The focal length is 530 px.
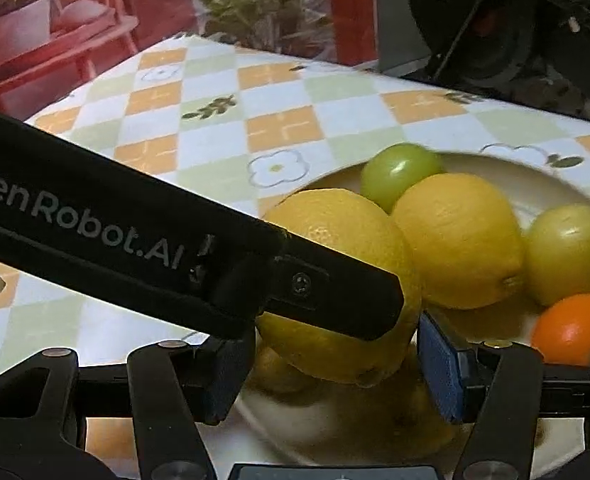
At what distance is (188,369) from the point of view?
0.101m

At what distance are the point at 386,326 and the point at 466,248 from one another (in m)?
0.090

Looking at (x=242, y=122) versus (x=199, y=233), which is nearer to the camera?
(x=199, y=233)

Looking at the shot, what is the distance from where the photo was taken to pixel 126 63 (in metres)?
0.569

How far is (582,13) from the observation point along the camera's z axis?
0.655m

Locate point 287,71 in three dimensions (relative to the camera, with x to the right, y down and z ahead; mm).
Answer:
(-9, -155, 474)

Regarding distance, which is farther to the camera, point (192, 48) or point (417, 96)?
point (192, 48)

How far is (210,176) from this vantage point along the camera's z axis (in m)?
0.362

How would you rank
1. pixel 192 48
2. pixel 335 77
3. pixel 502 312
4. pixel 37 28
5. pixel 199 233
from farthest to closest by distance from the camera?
1. pixel 37 28
2. pixel 192 48
3. pixel 335 77
4. pixel 502 312
5. pixel 199 233

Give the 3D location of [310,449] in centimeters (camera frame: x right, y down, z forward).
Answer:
(0.5, 7.8, 18.6)

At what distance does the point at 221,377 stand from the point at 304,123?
12.28 inches

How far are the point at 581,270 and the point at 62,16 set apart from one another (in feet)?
3.040

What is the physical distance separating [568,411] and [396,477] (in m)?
0.043

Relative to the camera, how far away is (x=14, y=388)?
77 mm

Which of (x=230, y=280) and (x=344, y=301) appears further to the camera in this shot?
(x=344, y=301)

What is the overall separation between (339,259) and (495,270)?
0.350 ft

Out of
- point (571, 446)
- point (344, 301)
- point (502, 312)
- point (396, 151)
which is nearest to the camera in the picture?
point (344, 301)

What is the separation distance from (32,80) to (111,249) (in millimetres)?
962

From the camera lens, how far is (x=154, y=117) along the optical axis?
1.476 ft

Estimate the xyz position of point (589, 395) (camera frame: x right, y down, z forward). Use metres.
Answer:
(0.051, 0.029, 0.081)

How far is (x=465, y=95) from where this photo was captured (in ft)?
1.319

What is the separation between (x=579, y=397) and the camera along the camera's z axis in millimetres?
82

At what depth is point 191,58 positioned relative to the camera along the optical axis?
0.545 metres
